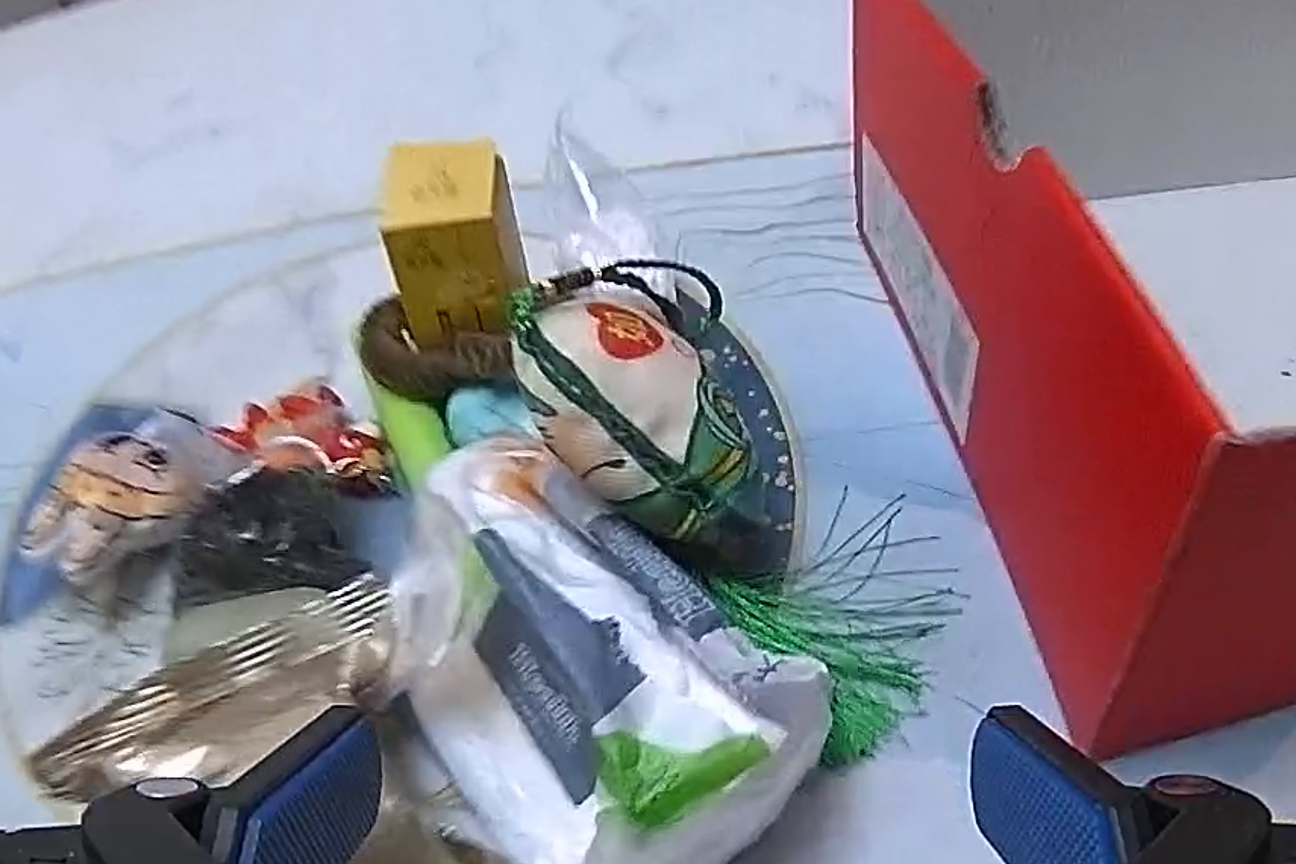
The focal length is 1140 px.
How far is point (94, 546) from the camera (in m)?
0.28
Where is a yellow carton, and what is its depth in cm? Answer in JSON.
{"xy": [447, 225], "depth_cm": 28.8}
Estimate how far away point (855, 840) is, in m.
0.24
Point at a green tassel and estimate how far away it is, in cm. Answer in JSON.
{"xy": [852, 608], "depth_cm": 28.0}
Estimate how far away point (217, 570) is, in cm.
27.9
